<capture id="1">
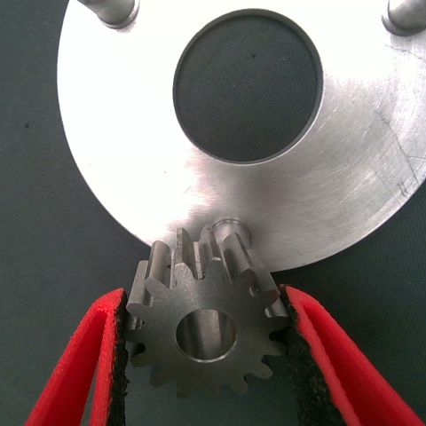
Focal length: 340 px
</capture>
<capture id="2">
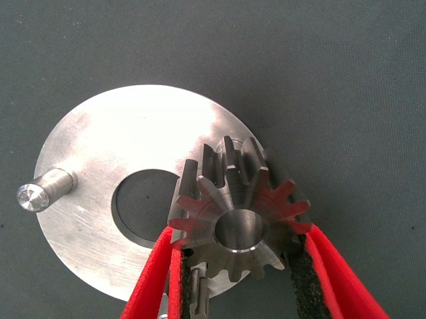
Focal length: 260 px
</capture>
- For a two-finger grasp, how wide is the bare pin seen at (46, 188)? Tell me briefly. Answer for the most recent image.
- Looks like 0.6 inches.
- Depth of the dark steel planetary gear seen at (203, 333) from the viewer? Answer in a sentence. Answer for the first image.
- The dark steel planetary gear seen at (203, 333) sits about 3.6 inches away.
